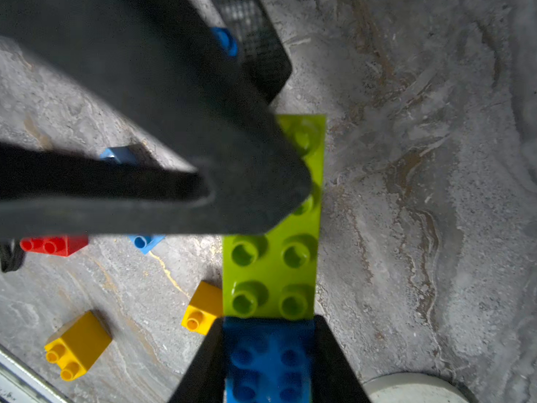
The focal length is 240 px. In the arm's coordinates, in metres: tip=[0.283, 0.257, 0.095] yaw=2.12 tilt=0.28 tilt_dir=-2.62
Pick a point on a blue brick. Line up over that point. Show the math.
Blue brick: at (268, 347)
Where the gripper would land: (270, 333)
Gap right in the image ≈ 0.000 m
Gap up in the image ≈ 0.005 m, ignoring height (the point only appears below the landing spot because of the viewpoint)
Image right, in the arm's axes = (cos(yaw), sin(yaw)) = (cos(2.12), sin(2.12)) = (-0.522, 0.853)
Image up, in the arm's axes = (-sin(yaw), cos(yaw)) = (-0.853, -0.522)
Move = gap right × image right + gap up × image up = 0.000 × (-0.522, 0.853) + 0.005 × (-0.853, -0.522) = (-0.004, -0.003) m
Target = tip + move = (0.283, 0.257) + (-0.004, -0.003) = (0.279, 0.254) m
Distance to move = √((-0.004)² + (-0.003)²) = 0.005 m
Already lined up (within 0.02 m)? 0.005 < 0.02, so yes
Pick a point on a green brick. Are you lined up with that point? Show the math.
Green brick: at (271, 261)
Where the gripper would land: (270, 333)
Gap right in the image ≈ 0.001 m
Gap up in the image ≈ 0.034 m
Image right, in the arm's axes = (cos(yaw), sin(yaw)) = (cos(2.12), sin(2.12)) = (-0.522, 0.853)
Image up, in the arm's axes = (-sin(yaw), cos(yaw)) = (-0.853, -0.522)
Move = gap right × image right + gap up × image up = 0.001 × (-0.522, 0.853) + 0.034 × (-0.853, -0.522) = (-0.030, -0.017) m
Target = tip + move = (0.283, 0.257) + (-0.030, -0.017) = (0.253, 0.240) m
Distance to move = √((-0.030)² + (-0.017)²) = 0.034 m
Lined up (within 0.02 m)? 0.034 ≥ 0.02, so no
